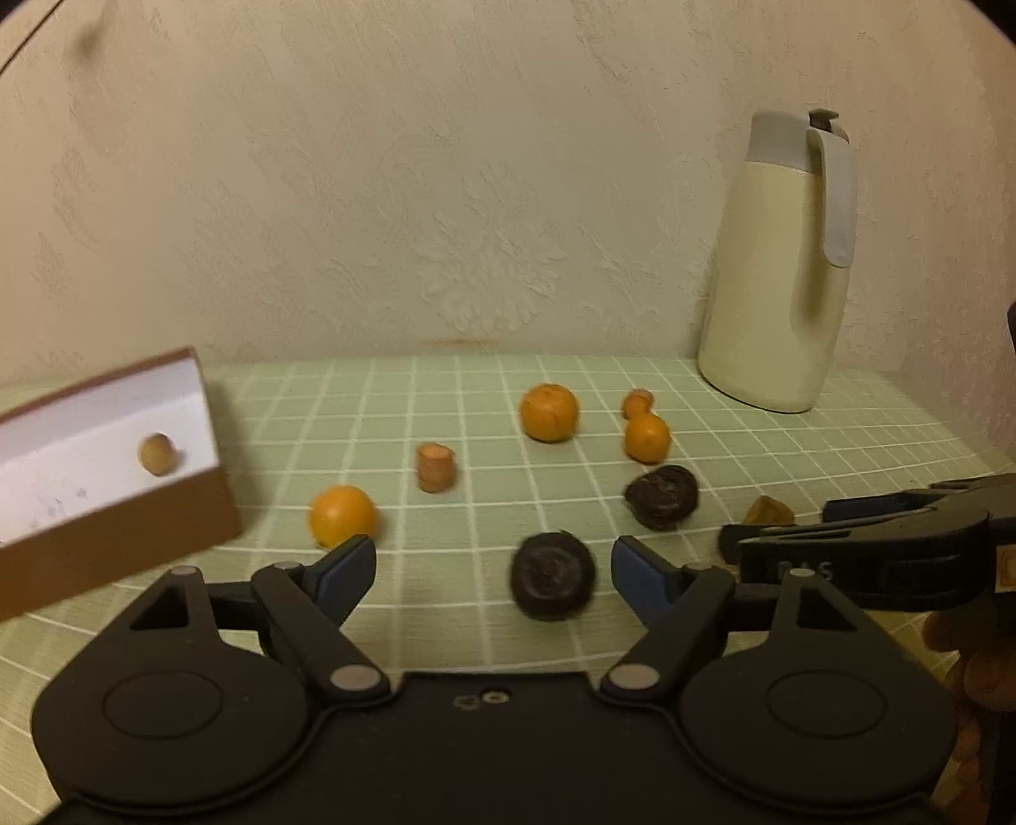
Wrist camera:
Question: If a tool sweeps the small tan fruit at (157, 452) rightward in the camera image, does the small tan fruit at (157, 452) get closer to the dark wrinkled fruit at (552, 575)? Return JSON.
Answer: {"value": "yes"}

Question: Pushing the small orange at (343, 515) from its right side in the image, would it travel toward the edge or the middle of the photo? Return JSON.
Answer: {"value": "the edge"}

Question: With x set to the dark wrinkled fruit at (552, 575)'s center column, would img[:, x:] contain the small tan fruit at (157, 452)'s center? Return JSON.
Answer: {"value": "no"}

